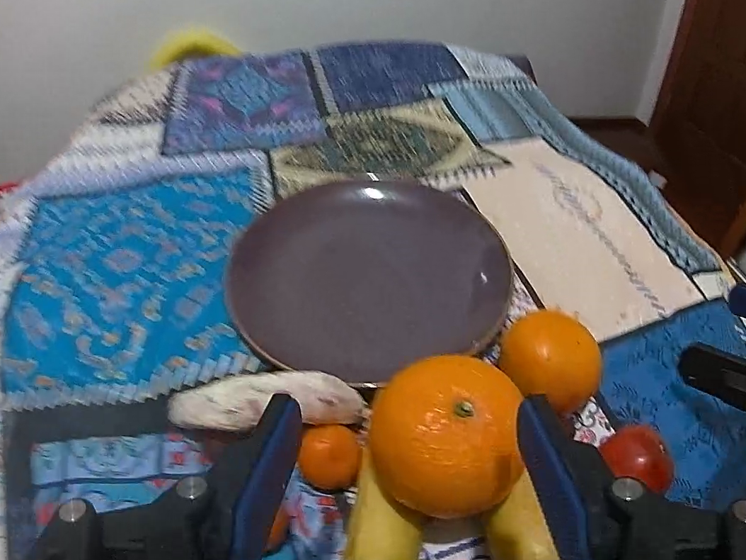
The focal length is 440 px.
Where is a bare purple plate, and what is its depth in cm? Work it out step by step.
Pixel: (352, 280)
Edge pixels: (224, 283), (512, 283)
Apparent size = 512 − 224 = 288 px
Physical size ≈ 19.5 cm
Depth = focal length × physical size / apparent size = 440 × 19.5 / 288 = 29.8 cm
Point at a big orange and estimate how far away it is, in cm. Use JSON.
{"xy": [443, 421], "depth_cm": 15.3}
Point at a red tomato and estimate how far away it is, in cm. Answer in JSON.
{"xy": [635, 449], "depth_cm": 19.0}
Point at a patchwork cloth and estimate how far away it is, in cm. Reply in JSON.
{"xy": [89, 303], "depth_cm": 25.4}
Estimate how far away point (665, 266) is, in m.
0.357
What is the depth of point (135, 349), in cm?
24.4
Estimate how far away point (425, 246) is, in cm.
33.1
